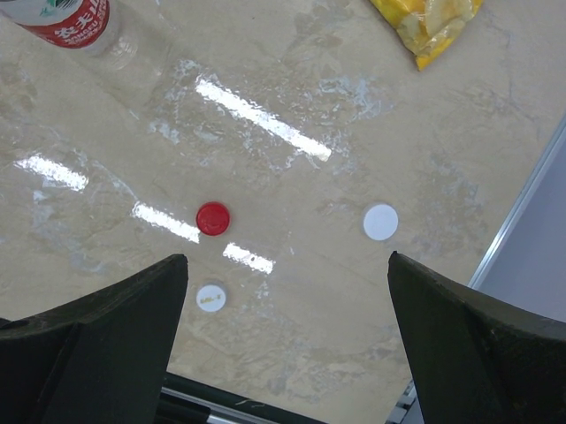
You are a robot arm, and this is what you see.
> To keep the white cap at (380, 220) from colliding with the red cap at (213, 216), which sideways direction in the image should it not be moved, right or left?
Left.
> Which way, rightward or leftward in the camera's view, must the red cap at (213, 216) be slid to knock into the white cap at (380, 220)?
Rightward.
